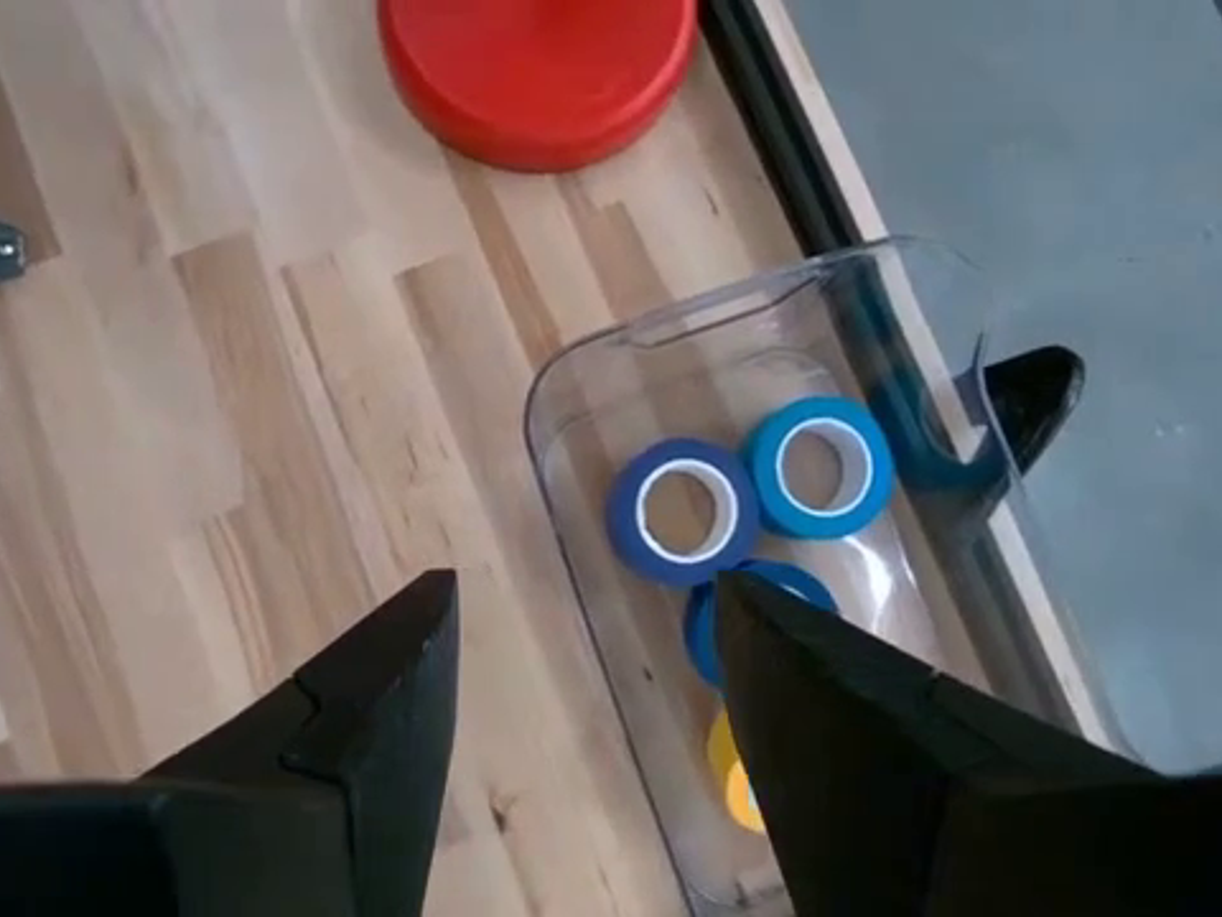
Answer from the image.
the light blue roll at pixel 828,419 grip opening	61 millimeters
